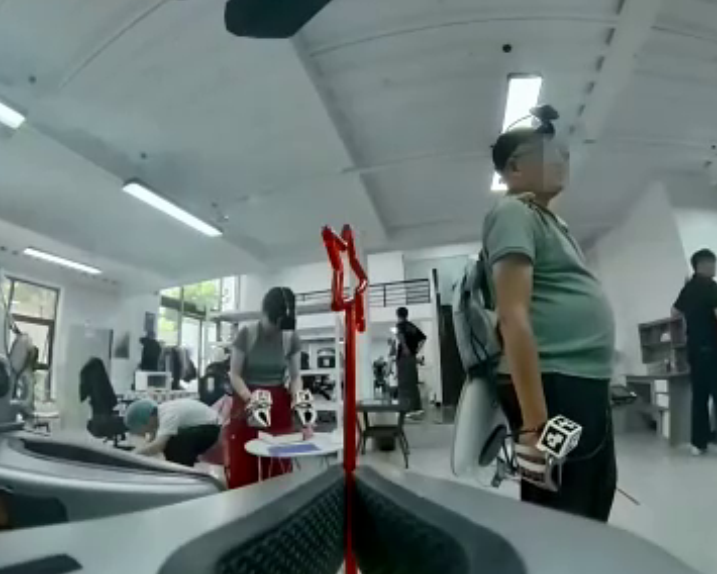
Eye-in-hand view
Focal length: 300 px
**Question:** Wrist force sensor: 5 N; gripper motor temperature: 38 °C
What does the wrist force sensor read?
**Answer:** The wrist force sensor reads 5 N.

**Question:** Can you tell how far the surface at <124, 310> is from the camera in metres?
**Answer:** roughly 5.39 meters

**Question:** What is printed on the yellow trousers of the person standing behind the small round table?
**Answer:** The trousers are red, not yellow.

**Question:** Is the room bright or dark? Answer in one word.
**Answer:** Bright

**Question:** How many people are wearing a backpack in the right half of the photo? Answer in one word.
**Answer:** One

**Question:** For the surface at <134, 324> and the surface at <291, 120>, which is farther from the camera?
**Answer:** the surface at <134, 324>

**Question:** Tell me the distance from the viewpoint to the green shirt near <556, 338>. [metres]
**Answer:** roughly 0.76 meters

